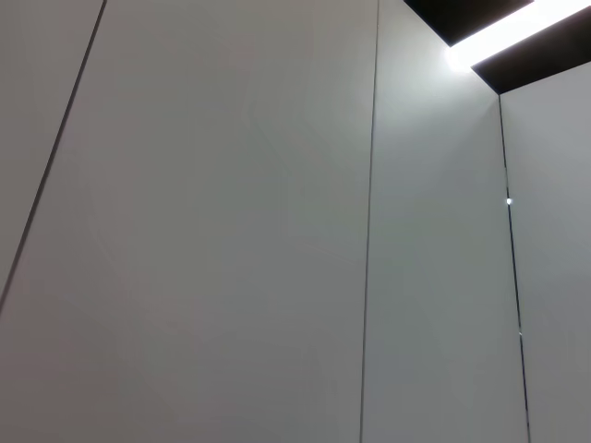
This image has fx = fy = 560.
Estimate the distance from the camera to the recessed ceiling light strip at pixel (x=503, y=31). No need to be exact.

~239 centimetres

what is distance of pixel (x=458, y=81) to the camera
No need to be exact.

~99 centimetres

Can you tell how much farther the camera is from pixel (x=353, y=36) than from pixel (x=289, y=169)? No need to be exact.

~16 centimetres

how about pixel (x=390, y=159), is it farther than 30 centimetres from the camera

yep

